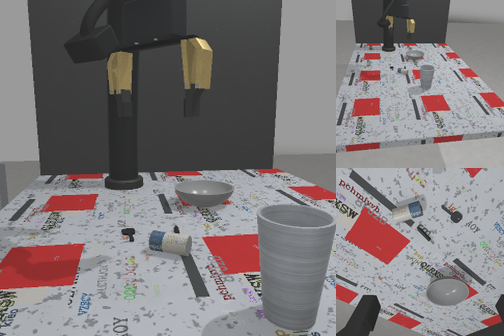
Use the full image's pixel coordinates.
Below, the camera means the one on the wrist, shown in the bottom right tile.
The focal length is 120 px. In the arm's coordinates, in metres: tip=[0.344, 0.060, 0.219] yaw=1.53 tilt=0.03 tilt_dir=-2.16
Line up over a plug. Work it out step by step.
Plug: pixel (425, 235)
Going straight down, the gripper lands at: (435, 225)
Error right in the picture ≈ -0.020 m
Error up in the picture ≈ -0.019 m
Picture right, in the arm's axes = (cos(yaw), sin(yaw)) = (cos(1.53), sin(1.53)) = (0.041, 0.999)
Picture up, in the arm's axes = (-sin(yaw), cos(yaw)) = (-0.999, 0.041)
Move = error right × picture right + error up × picture up = -0.020 × (0.041, 0.999) + (-0.019) × (-0.999, 0.041) = (0.018, -0.021) m
New position = tip + move = (0.344, 0.060) + (0.018, -0.021) = (0.362, 0.039) m
Distance to move = √(0.018² + (-0.021)²) = 0.028 m
Lined up before moving (within 0.02 m)? 0.028 ≥ 0.02, so no
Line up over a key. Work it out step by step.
Key: pixel (453, 215)
Going straight down, the gripper lands at: (435, 225)
Error right in the picture ≈ 0.035 m
Error up in the picture ≈ 0.022 m
Picture right, in the arm's axes = (cos(yaw), sin(yaw)) = (cos(1.53), sin(1.53)) = (0.041, 0.999)
Picture up, in the arm's axes = (-sin(yaw), cos(yaw)) = (-0.999, 0.041)
Move = error right × picture right + error up × picture up = 0.035 × (0.041, 0.999) + 0.022 × (-0.999, 0.041) = (-0.021, 0.036) m
New position = tip + move = (0.344, 0.060) + (-0.021, 0.036) = (0.323, 0.096) m
Distance to move = √((-0.021)² + 0.036²) = 0.042 m
Lined up before moving (within 0.02 m)? 0.042 ≥ 0.02, so no
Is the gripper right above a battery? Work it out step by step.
Battery: pixel (407, 212)
Going straight down, the gripper lands at: (435, 225)
Error right in the picture ≈ -0.048 m
Error up in the picture ≈ 0.034 m
Picture right, in the arm's axes = (cos(yaw), sin(yaw)) = (cos(1.53), sin(1.53)) = (0.041, 0.999)
Picture up, in the arm's axes = (-sin(yaw), cos(yaw)) = (-0.999, 0.041)
Move = error right × picture right + error up × picture up = -0.048 × (0.041, 0.999) + 0.034 × (-0.999, 0.041) = (-0.036, -0.047) m
New position = tip + move = (0.344, 0.060) + (-0.036, -0.047) = (0.308, 0.013) m
Distance to move = √((-0.036)² + (-0.047)²) = 0.059 m
Lined up (within 0.02 m)? 0.059 ≥ 0.02, so no
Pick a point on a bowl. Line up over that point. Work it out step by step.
Bowl: pixel (447, 291)
Going straight down, the gripper lands at: (435, 225)
Error right in the picture ≈ 0.041 m
Error up in the picture ≈ -0.204 m
Picture right, in the arm's axes = (cos(yaw), sin(yaw)) = (cos(1.53), sin(1.53)) = (0.041, 0.999)
Picture up, in the arm's axes = (-sin(yaw), cos(yaw)) = (-0.999, 0.041)
Move = error right × picture right + error up × picture up = 0.041 × (0.041, 0.999) + (-0.204) × (-0.999, 0.041) = (0.205, 0.033) m
New position = tip + move = (0.344, 0.060) + (0.205, 0.033) = (0.549, 0.093) m
Distance to move = √(0.205² + 0.033²) = 0.208 m
Lined up before moving (within 0.02 m)? 0.208 ≥ 0.02, so no
